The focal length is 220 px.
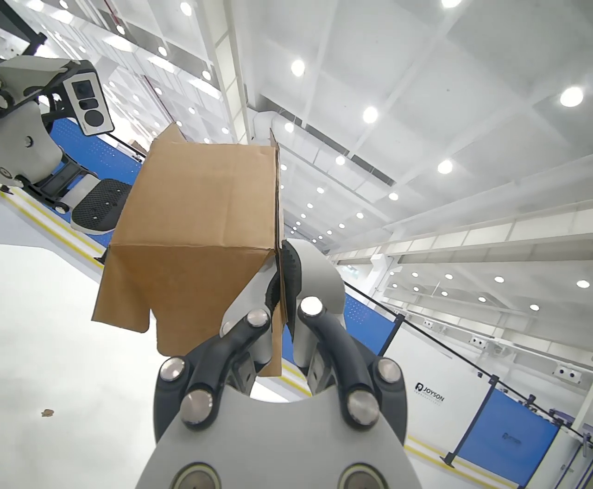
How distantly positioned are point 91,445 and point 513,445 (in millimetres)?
4332

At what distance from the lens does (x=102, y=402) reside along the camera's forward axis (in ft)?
1.06

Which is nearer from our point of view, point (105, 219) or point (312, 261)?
point (312, 261)

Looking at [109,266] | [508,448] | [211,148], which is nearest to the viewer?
[109,266]

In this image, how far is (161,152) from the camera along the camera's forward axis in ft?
0.45

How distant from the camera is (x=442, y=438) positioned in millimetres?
2395

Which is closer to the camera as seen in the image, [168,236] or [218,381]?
[218,381]

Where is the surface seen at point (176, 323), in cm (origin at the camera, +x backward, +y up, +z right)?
(-14.1, -5.0, -7.0)

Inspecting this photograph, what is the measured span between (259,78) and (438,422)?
5664 millimetres

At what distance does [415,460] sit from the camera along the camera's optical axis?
7.071 ft

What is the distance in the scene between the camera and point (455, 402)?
2.41 meters

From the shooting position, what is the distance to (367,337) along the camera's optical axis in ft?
7.58

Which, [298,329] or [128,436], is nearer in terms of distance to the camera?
[298,329]

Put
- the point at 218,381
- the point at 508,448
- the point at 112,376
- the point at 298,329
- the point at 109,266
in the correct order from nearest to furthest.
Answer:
1. the point at 218,381
2. the point at 298,329
3. the point at 109,266
4. the point at 112,376
5. the point at 508,448

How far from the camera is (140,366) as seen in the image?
43.6 centimetres

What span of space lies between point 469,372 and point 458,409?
1.430 ft

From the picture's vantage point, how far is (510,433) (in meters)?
2.41

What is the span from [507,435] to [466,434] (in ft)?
2.07

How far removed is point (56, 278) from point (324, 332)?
0.71 meters

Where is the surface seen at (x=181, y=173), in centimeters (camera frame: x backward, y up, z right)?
(-13.2, 4.2, -6.3)

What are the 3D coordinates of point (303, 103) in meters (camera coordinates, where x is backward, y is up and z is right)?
(-3.905, 2.528, 0.281)

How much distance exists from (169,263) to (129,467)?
0.34 metres

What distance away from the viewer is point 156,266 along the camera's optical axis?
11.8 centimetres
